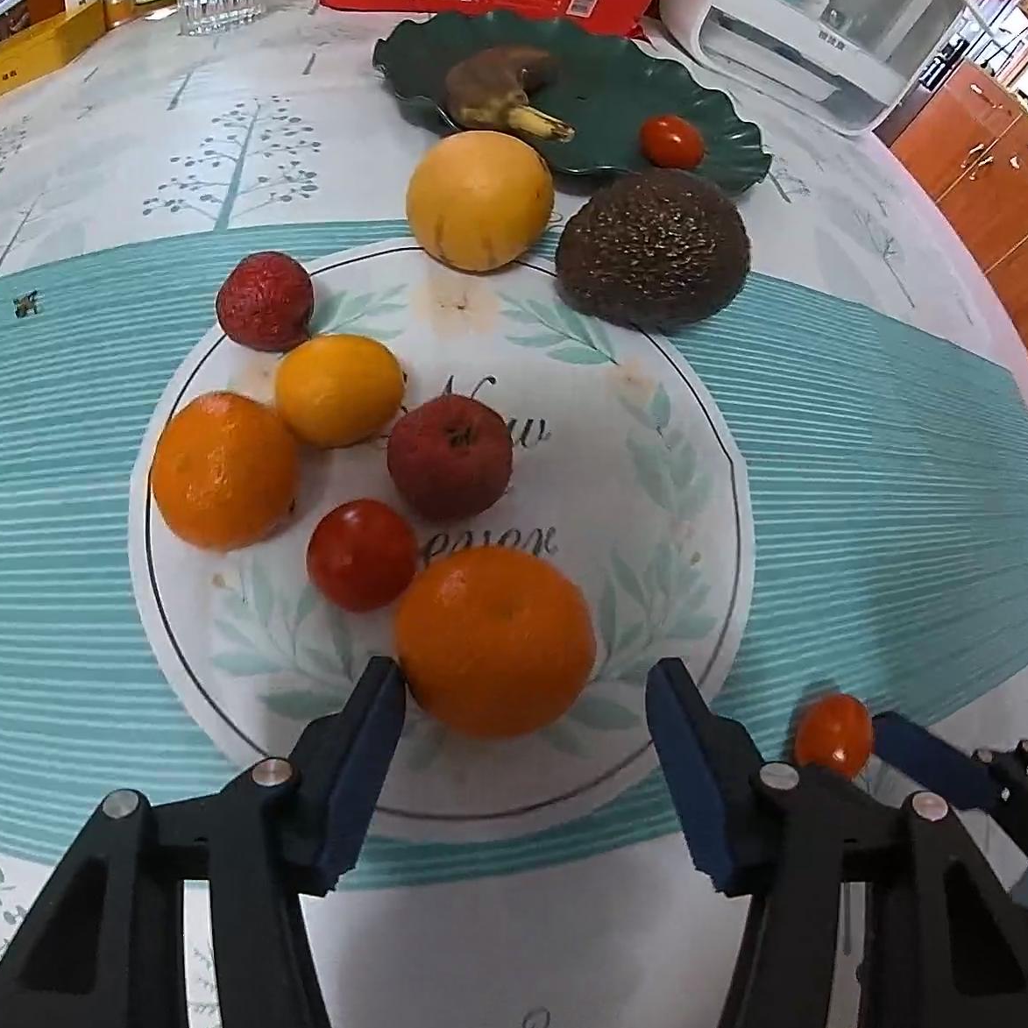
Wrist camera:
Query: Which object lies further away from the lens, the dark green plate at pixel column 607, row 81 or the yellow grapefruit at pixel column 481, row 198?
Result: dark green plate
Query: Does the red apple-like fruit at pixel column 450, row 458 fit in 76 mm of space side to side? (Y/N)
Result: Y
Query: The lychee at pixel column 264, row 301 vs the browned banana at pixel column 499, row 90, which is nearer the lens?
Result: lychee
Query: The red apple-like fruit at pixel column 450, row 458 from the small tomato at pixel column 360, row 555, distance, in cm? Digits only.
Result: 3.2
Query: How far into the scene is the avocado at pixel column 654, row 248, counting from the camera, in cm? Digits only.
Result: 15.2
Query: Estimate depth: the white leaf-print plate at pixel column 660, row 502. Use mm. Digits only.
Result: 173
